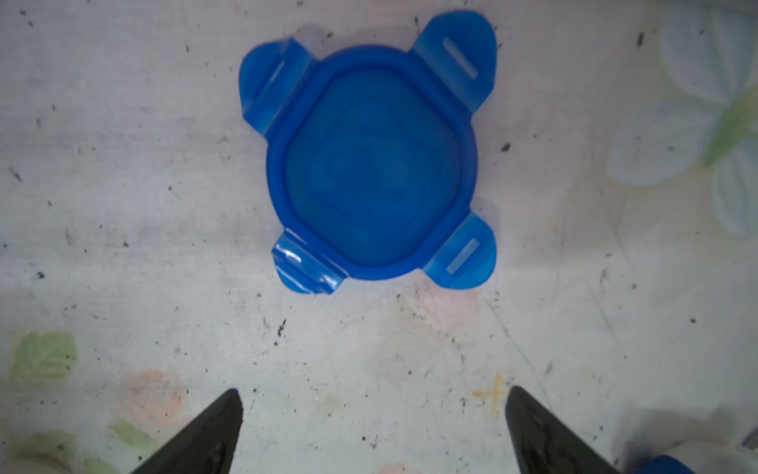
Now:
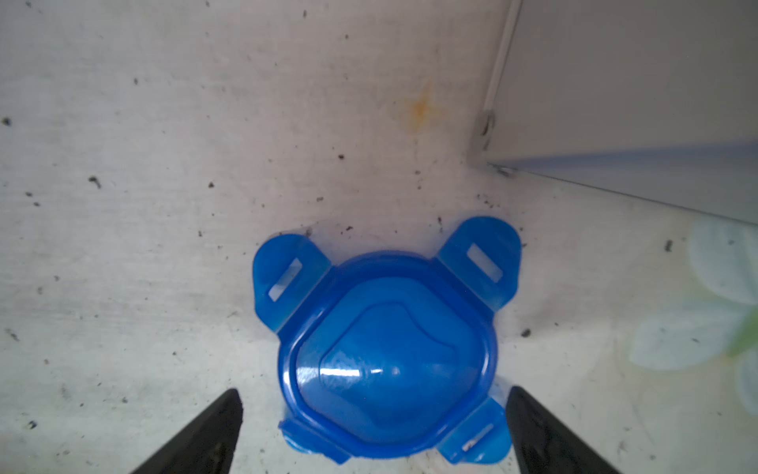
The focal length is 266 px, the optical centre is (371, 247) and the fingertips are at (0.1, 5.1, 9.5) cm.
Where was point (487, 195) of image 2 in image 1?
out of view
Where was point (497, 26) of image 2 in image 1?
out of view
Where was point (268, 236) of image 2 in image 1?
[252, 48]
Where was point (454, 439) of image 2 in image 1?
[441, 258]
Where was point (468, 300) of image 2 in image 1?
[446, 97]
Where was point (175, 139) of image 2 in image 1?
out of view
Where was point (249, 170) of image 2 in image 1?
out of view
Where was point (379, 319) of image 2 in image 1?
[360, 117]
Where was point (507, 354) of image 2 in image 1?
[489, 173]
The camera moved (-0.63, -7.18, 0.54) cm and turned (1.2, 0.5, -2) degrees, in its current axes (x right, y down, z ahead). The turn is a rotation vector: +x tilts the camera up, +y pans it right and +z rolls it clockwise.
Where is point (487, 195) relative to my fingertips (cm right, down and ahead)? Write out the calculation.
In image 1: out of view, so can't triangulate
Estimated depth ≈ 10.0 cm
Right of the camera ≈ 4.4 cm
Down from the camera ≈ -1.8 cm
Offset = (right, down, depth) - fingertips = (4.4, -1.8, 10.0) - (0.1, 5.1, 9.5) = (4.3, -6.9, 0.5) cm
Would the fingertips close on that exact spot? no
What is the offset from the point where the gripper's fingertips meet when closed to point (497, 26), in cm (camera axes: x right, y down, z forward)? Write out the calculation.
In image 1: out of view, so can't triangulate
Estimated depth ≈ 8.6 cm
Right of the camera ≈ 4.1 cm
Down from the camera ≈ -6.7 cm
Offset = (right, down, depth) - fingertips = (4.1, -6.7, 8.6) - (0.1, 5.1, 9.5) = (4.0, -11.8, -0.9) cm
Would the fingertips close on that exact spot? no
